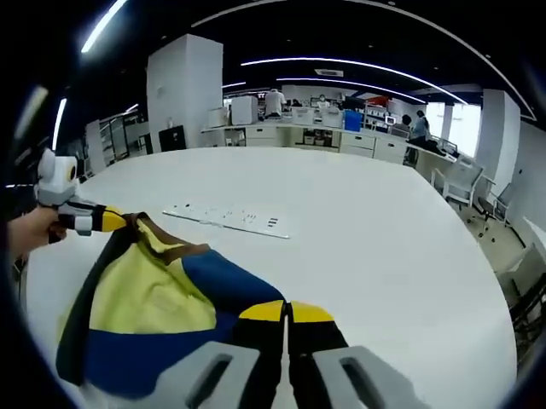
Find the distance between the point at 379,194 and the camera.
(A) 70.0 cm
(B) 40.0 cm
B
Tell me how far it is between the point at 319,313 and the point at 357,202.
(A) 46.4 cm
(B) 32.0 cm
B
Measure the straight-line distance from the point at 212,263 to the point at 397,104.
(A) 612.4 cm
(B) 186.4 cm
(C) 102.9 cm
(D) 337.9 cm
A
So how far away from us is the point at 357,202 in this picture?
(A) 22.6 cm
(B) 95.0 cm
(C) 36.5 cm
(D) 58.9 cm
C
Pick the farther one: the point at 312,196 or the point at 319,313.
(A) the point at 319,313
(B) the point at 312,196
B
